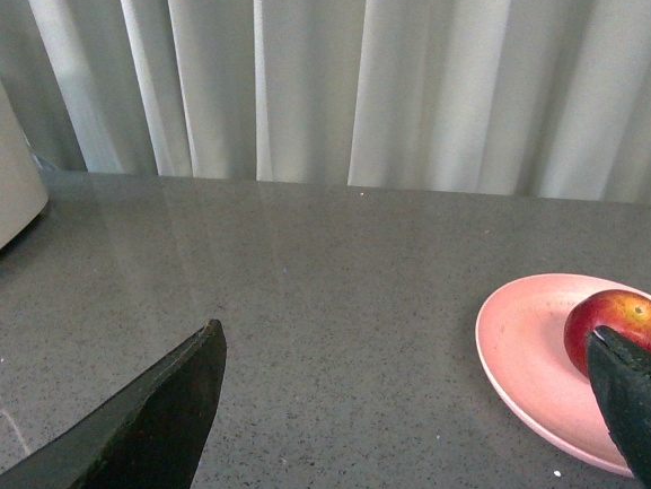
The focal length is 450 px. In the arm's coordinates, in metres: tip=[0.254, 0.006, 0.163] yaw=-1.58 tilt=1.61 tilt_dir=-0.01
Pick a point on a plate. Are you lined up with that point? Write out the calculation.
Plate: pixel (533, 374)
Where the gripper would land if lowered straight down: below the image
Error right in the image: about 0.152 m
Error up in the image: about 0.219 m
Image right, in the arm's axes = (cos(yaw), sin(yaw)) = (cos(-1.58), sin(-1.58)) = (-0.009, -1.000)
Image up, in the arm's axes = (-sin(yaw), cos(yaw)) = (1.000, -0.009)
Move = error right * image right + error up * image up = 0.152 * (-0.009, -1.000) + 0.219 * (1.000, -0.009) = (0.218, -0.154) m
Target = tip + move = (0.254, 0.006) + (0.218, -0.154) = (0.472, -0.148) m
Length of the move = sqrt(0.218^2 + (-0.154)^2) = 0.267 m
Lined up (within 0.02 m)? 0.267 >= 0.02, so no
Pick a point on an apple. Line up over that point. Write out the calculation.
Apple: pixel (627, 312)
Where the gripper would land if lowered straight down: below the image
Error right in the image: about 0.212 m
Error up in the image: about 0.214 m
Image right, in the arm's axes = (cos(yaw), sin(yaw)) = (cos(-1.58), sin(-1.58)) = (-0.009, -1.000)
Image up, in the arm's axes = (-sin(yaw), cos(yaw)) = (1.000, -0.009)
Move = error right * image right + error up * image up = 0.212 * (-0.009, -1.000) + 0.214 * (1.000, -0.009) = (0.212, -0.214) m
Target = tip + move = (0.254, 0.006) + (0.212, -0.214) = (0.466, -0.208) m
Length of the move = sqrt(0.212^2 + (-0.214)^2) = 0.301 m
Already lined up (within 0.02 m)? 0.301 >= 0.02, so no
